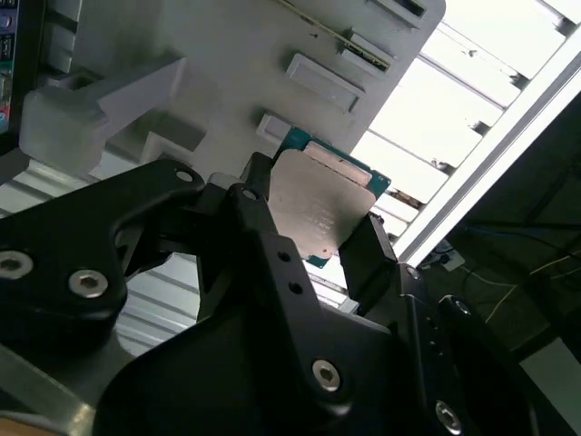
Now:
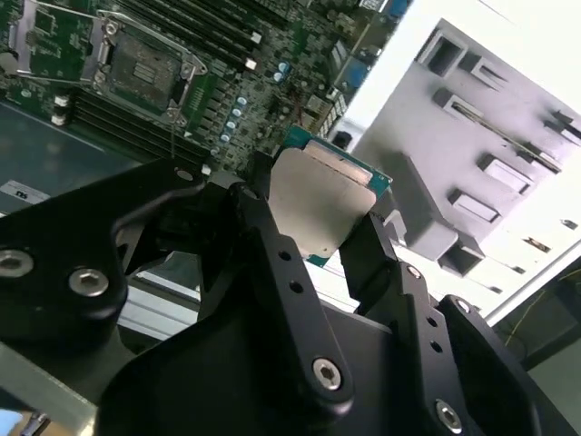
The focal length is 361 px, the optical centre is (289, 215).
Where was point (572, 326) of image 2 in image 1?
[548, 325]
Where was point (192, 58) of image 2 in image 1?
out of view
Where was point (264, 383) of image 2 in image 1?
on the gripper
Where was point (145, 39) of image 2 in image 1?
out of view
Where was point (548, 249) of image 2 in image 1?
[422, 205]
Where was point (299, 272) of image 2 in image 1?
on the gripper
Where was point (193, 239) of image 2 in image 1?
on the gripper
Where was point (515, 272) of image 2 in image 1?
hidden
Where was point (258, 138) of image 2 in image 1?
out of view
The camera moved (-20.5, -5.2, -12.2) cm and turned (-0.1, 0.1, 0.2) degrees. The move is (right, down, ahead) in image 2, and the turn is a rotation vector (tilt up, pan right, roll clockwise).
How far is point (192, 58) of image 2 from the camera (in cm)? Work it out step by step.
In image 1: out of view, so can't triangulate
Estimated depth ≈ 32.5 cm
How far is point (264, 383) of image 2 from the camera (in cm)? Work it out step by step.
In image 1: it moves with the camera, so can't triangulate
Estimated depth ≈ 6.6 cm
